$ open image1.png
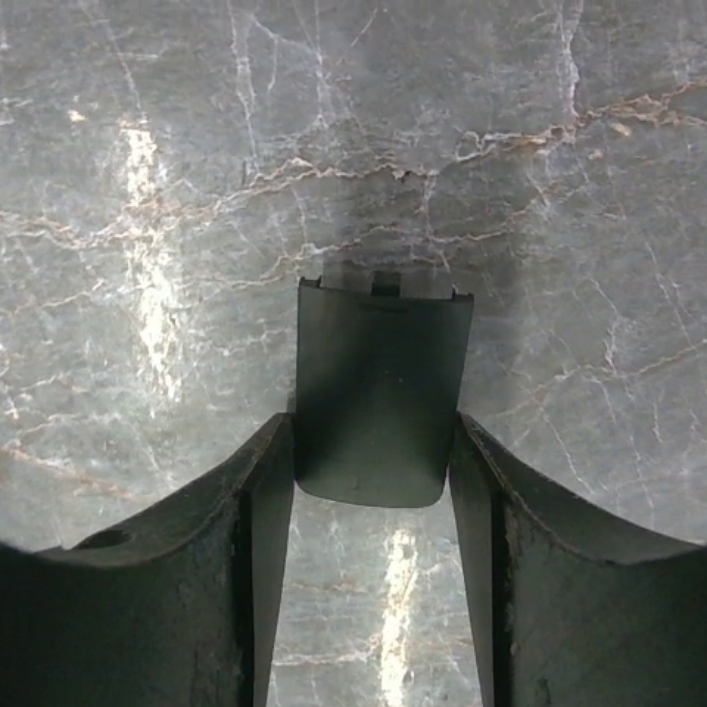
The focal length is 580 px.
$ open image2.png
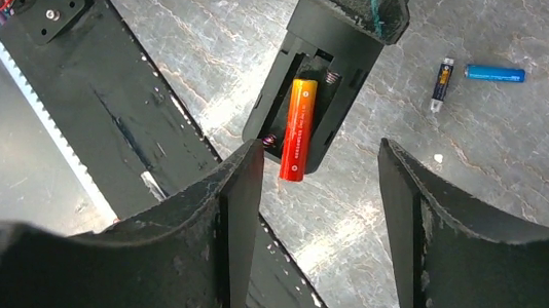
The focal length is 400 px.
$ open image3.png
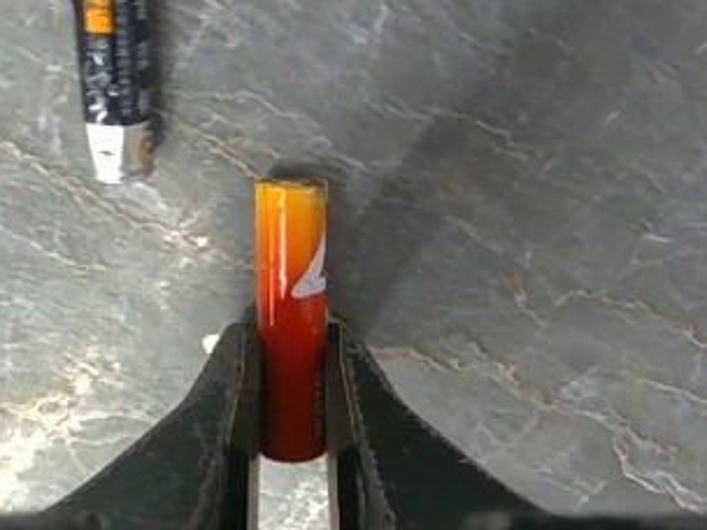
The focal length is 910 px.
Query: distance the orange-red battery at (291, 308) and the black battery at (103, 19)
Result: They're about 4.9 cm apart.
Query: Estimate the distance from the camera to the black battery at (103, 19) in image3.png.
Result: It's roughly 11.8 cm from the lens.
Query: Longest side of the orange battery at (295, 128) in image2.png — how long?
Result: It measures roughly 4.3 cm.
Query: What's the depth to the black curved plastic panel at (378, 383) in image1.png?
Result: I'd estimate 13.3 cm.
